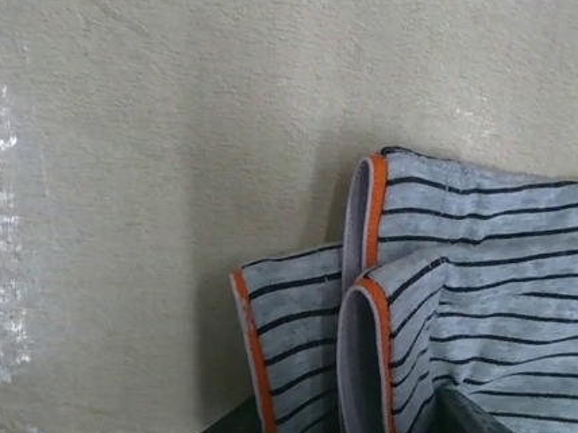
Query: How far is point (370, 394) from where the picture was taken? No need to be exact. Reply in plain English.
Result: I'd estimate 12 cm.
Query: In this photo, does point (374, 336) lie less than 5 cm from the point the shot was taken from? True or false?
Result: False.
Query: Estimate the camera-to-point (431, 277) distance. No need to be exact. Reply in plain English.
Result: Close to 13 cm.
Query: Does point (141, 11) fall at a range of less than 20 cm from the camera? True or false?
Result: True.
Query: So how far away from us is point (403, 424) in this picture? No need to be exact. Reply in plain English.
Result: Close to 12 cm.
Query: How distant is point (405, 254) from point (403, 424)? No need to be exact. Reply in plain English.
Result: About 4 cm apart.
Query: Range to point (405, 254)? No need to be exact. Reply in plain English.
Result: Around 13 cm.
